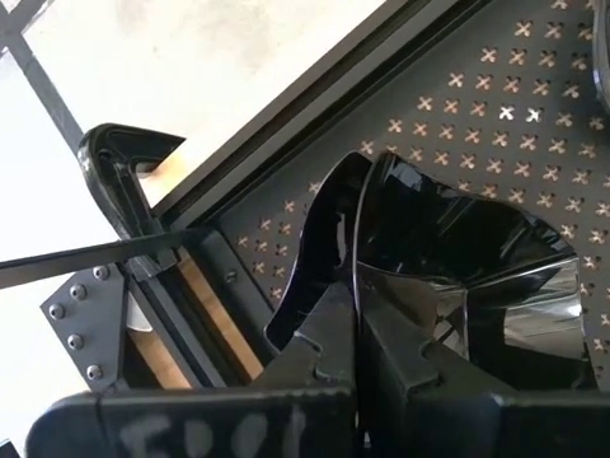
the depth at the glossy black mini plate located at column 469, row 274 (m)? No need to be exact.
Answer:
0.14 m or so.
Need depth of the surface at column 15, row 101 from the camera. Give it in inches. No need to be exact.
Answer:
Estimated at 54 in.
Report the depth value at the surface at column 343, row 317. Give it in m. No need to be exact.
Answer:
Approximately 0.08 m.
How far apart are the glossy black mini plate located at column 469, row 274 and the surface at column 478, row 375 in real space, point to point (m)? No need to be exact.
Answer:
Approximately 0.08 m.
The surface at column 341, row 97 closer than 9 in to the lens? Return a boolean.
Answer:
true
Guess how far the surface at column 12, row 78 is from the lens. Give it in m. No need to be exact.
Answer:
It's roughly 1.36 m from the lens.
